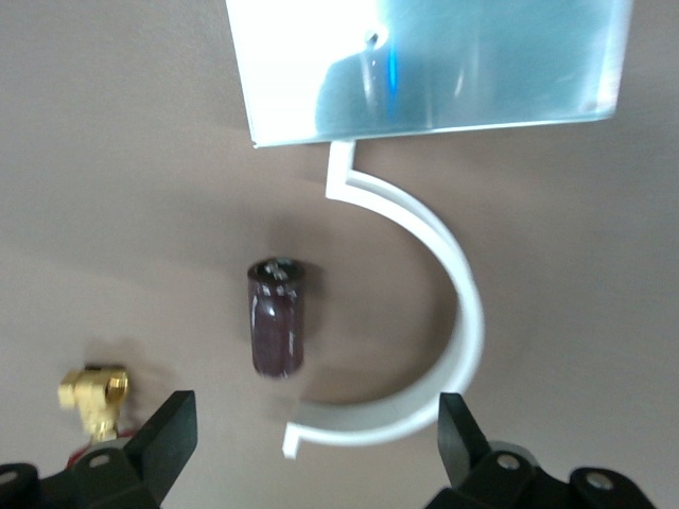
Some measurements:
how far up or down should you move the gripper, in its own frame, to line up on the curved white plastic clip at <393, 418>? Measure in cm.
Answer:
down: 3.9
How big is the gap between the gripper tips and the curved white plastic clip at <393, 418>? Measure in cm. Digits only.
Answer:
9.3
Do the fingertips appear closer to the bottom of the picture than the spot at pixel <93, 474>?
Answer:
no
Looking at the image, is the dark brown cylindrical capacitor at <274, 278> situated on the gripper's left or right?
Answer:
left
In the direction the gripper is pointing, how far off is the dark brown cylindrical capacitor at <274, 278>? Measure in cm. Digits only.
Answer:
5.1
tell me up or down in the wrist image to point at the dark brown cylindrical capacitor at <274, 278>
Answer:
up
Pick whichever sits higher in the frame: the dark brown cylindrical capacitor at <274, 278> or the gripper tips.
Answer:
the dark brown cylindrical capacitor at <274, 278>
